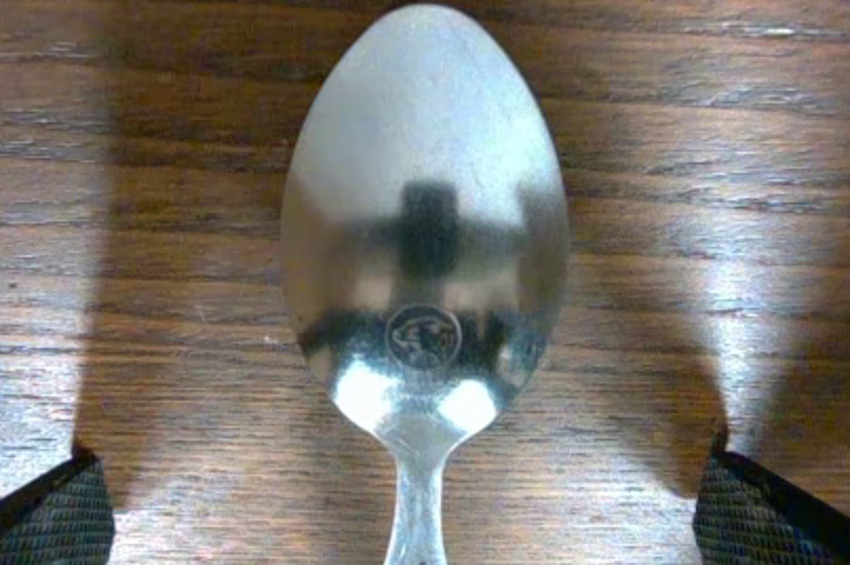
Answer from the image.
Input: For the fingers to point straight at the spoon at pixel (422, 213), how much horizontal and vertical travel is needed? Measure in cm. A rough figure will do.
Output: right: 0; up: 5
